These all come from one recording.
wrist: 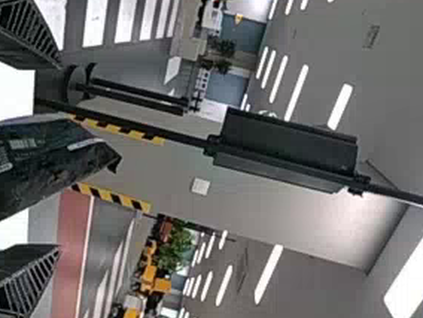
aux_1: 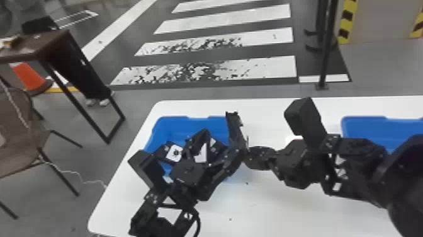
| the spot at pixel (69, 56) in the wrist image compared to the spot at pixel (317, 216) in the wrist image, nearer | the spot at pixel (69, 56) in the wrist image |
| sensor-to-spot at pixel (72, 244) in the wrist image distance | 309 cm |
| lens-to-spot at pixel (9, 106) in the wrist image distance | 48 cm |
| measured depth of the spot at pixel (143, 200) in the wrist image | 253 cm |
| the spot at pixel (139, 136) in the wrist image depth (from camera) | 232 cm |
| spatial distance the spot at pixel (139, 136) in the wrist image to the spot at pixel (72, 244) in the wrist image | 153 cm |
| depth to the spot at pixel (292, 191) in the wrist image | 243 cm |
